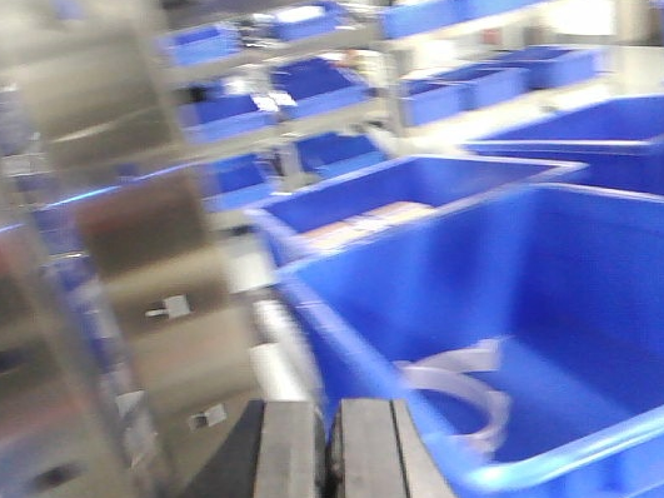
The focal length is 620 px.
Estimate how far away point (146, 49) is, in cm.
20.6
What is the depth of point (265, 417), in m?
0.105
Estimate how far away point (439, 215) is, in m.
0.667
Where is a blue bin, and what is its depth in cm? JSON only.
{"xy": [433, 180], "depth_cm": 106.6}
